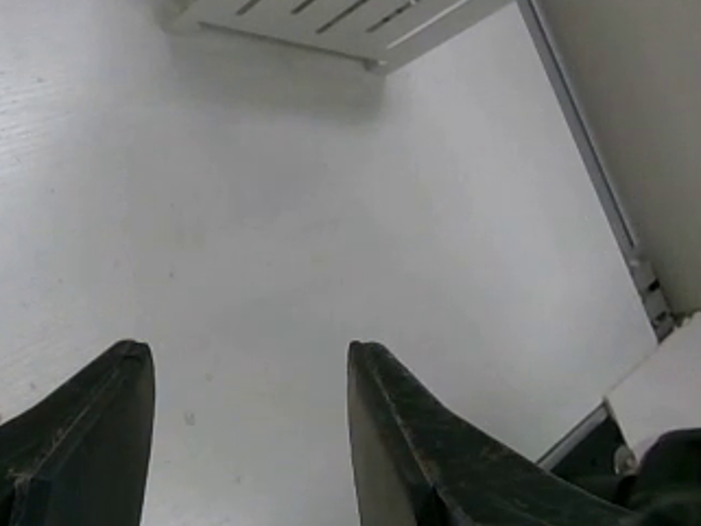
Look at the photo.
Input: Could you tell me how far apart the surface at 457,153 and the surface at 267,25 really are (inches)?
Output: 8.0 inches
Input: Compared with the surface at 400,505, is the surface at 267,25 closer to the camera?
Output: no
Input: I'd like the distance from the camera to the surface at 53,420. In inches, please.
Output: 4.0 inches
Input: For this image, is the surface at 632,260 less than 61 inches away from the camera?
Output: yes
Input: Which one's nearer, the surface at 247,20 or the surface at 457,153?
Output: the surface at 247,20
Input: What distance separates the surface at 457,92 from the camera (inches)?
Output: 27.2 inches
